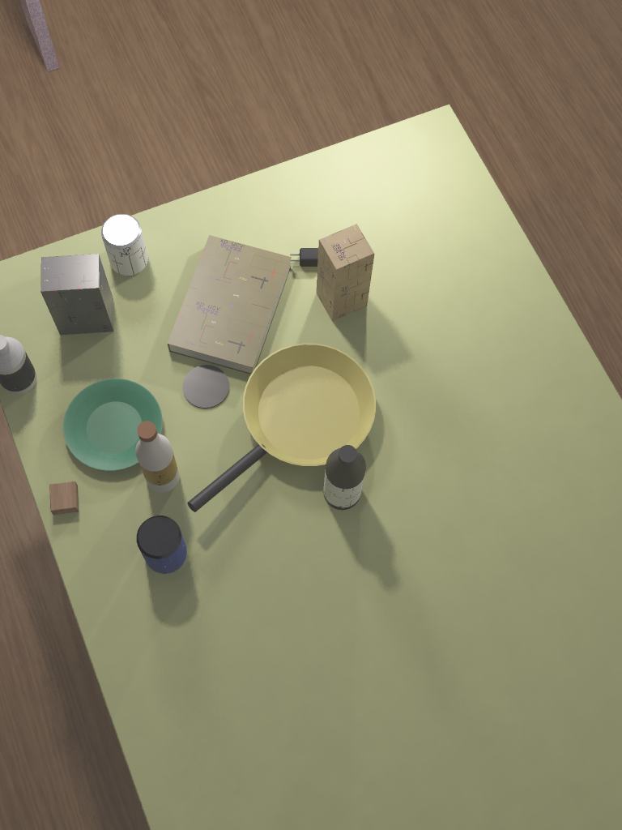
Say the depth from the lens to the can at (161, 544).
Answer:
5.7 feet.
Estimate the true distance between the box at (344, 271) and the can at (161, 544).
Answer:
1.9 feet.
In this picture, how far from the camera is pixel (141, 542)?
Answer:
5.7 feet.
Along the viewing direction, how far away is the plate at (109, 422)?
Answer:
6.3 feet.
